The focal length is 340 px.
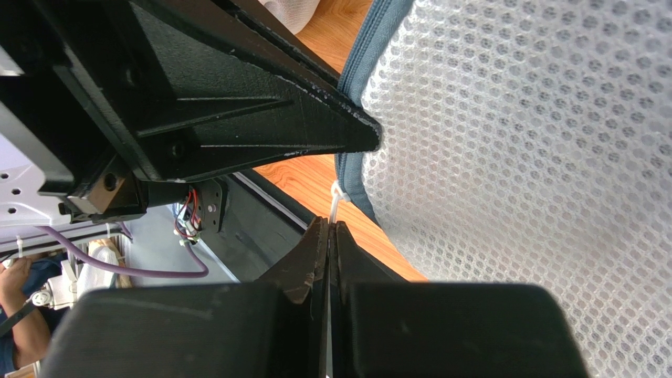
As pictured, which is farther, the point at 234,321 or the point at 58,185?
the point at 58,185

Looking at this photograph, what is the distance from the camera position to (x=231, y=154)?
0.125 m

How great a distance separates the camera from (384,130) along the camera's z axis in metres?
0.120

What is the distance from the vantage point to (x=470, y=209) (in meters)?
0.118

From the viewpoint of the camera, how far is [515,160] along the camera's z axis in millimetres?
101

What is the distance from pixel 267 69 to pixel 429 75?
4.8 cm

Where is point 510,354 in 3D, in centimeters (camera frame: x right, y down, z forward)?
(1.6, 1.5, 3.0)

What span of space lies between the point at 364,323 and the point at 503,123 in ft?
0.289

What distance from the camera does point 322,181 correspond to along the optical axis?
0.997ft

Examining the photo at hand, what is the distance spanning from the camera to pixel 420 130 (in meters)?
0.114

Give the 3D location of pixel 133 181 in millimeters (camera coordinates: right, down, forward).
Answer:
(-239, -7, 407)

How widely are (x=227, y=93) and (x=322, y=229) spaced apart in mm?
59

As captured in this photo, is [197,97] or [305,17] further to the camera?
[305,17]

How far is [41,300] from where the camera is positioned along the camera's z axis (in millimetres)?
1081

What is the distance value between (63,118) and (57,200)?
0.320 metres

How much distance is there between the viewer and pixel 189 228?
1.608 feet

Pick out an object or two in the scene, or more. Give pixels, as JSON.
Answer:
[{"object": "thin white pull cord", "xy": [336, 201]}, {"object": "mesh", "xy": [512, 174]}]

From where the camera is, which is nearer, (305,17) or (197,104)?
(197,104)
